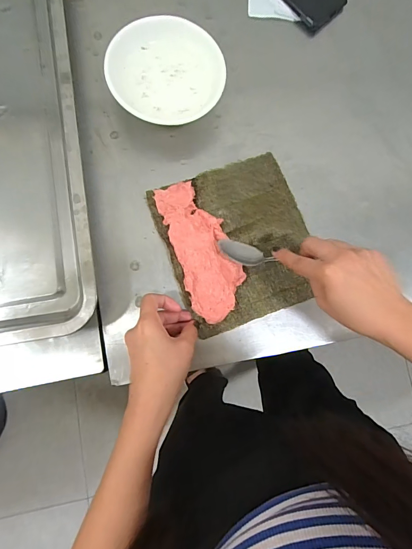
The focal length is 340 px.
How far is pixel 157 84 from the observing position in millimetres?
449

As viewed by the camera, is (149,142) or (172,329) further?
(149,142)

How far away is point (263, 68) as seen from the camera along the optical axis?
19.34 inches

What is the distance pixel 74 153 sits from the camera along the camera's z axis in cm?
38.7

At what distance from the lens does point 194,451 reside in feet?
1.565

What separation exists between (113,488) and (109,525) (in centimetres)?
2.5

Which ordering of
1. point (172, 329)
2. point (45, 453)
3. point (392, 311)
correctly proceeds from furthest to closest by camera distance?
point (45, 453)
point (172, 329)
point (392, 311)

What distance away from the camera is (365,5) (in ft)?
1.647

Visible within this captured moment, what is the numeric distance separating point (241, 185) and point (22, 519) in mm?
1233

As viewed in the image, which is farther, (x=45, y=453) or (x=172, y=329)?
(x=45, y=453)

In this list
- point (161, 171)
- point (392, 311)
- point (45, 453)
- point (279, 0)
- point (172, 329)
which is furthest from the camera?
point (45, 453)

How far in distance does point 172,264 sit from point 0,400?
3.277ft

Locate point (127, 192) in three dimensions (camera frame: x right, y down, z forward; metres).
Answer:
(-0.101, -0.105, 0.435)

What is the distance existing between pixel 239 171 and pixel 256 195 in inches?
1.53

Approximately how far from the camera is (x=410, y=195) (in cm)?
47.5

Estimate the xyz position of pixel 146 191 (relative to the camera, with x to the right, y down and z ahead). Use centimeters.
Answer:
(-7.6, -10.6, 43.4)

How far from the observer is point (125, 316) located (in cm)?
41.2

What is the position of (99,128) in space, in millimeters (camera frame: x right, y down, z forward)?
(-140, -192, 445)

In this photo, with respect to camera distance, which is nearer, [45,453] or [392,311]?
[392,311]

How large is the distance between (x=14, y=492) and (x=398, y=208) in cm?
129.8

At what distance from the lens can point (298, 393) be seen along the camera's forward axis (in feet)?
1.989

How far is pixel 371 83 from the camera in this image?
0.502m

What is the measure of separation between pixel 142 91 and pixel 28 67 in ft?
0.498
